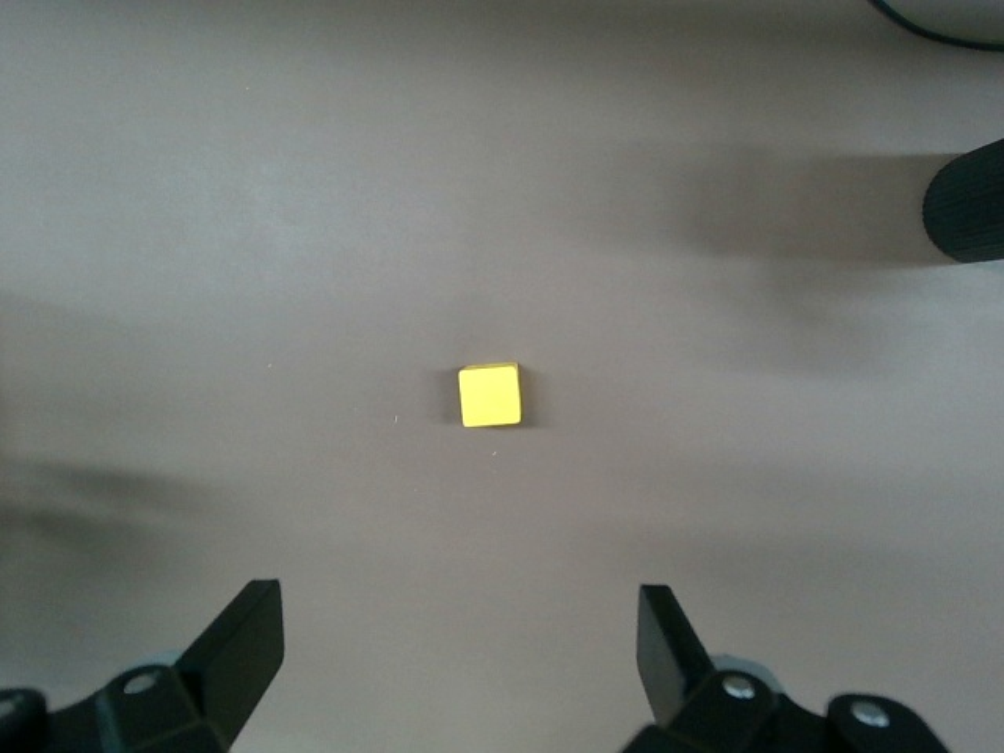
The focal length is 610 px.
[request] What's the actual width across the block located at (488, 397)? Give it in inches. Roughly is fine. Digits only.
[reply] 2
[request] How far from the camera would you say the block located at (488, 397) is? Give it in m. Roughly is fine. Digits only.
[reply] 0.52
